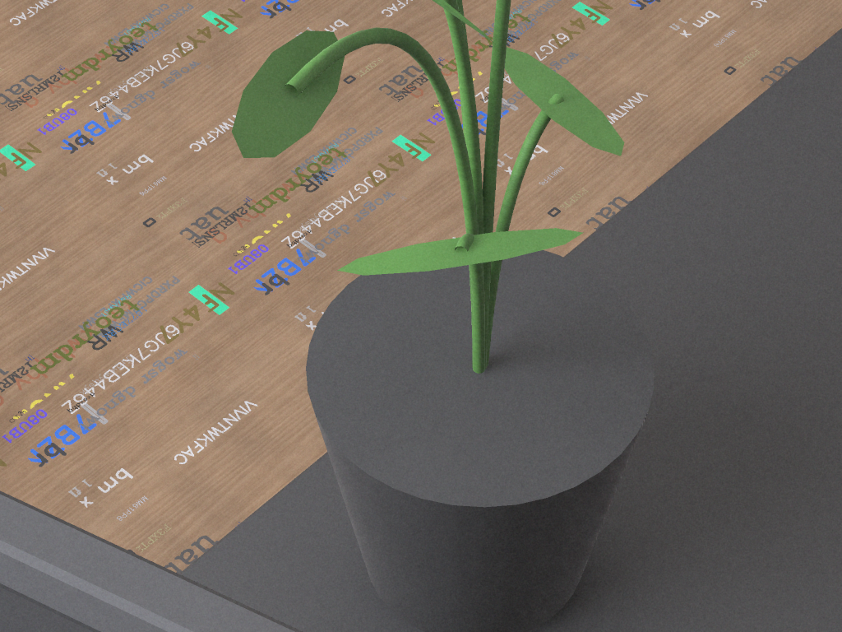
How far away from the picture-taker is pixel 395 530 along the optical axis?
729 millimetres

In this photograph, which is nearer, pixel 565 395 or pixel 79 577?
pixel 79 577

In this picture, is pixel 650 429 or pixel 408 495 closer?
pixel 408 495

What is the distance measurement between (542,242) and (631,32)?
4.842ft

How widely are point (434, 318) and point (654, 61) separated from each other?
1364mm

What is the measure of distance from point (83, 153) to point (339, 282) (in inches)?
11.06

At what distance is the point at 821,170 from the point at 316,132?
1.107 meters

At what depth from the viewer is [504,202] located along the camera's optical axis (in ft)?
2.272

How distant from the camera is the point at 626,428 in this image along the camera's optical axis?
2.355ft

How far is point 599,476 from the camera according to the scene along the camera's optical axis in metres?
0.710

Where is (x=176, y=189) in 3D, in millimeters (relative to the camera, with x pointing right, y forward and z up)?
(-216, 1965, 112)

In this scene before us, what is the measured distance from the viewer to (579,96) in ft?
2.276

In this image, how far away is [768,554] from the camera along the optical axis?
2.662 feet

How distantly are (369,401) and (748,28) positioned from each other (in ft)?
4.756

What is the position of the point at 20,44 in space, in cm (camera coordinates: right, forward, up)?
(-37.7, 209.1, 25.5)

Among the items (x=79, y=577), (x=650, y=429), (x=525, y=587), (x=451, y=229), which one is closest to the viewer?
(x=79, y=577)

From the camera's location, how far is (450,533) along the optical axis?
715 mm

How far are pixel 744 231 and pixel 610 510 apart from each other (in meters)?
0.156

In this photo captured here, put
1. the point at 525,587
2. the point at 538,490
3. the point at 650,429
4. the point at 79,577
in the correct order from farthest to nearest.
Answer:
the point at 650,429
the point at 525,587
the point at 538,490
the point at 79,577

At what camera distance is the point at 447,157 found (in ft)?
6.532

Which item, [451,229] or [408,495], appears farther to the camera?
[451,229]

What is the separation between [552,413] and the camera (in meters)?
0.722

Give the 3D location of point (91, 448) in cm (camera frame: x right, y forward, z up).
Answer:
(-26.3, 177.4, -10.5)
